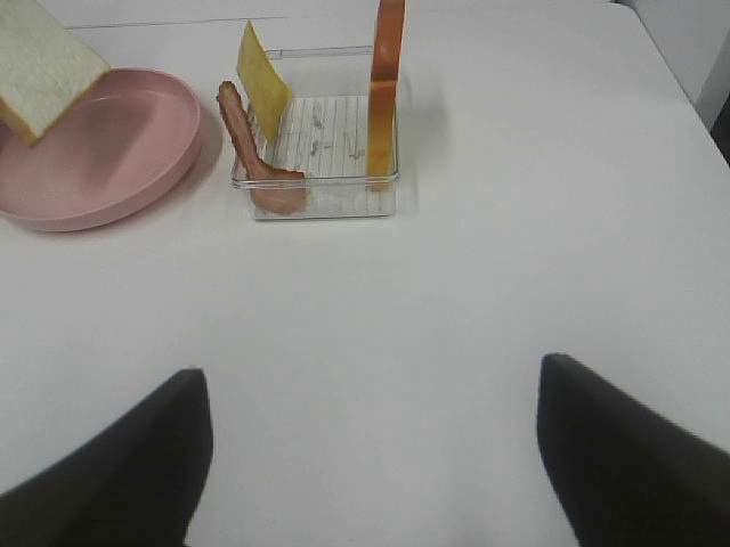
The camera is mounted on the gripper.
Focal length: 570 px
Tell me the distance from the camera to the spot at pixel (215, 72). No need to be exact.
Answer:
roughly 63 cm
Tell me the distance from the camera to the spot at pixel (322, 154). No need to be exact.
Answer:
roughly 53 cm
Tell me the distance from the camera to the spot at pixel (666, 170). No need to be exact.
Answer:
roughly 49 cm
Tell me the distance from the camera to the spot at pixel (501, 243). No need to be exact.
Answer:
roughly 45 cm
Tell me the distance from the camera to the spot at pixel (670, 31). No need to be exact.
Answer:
roughly 58 cm
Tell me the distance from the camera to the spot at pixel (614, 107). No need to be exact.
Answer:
roughly 55 cm
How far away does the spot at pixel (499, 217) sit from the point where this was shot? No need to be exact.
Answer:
roughly 47 cm
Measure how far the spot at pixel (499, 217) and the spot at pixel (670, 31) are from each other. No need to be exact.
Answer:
roughly 30 cm
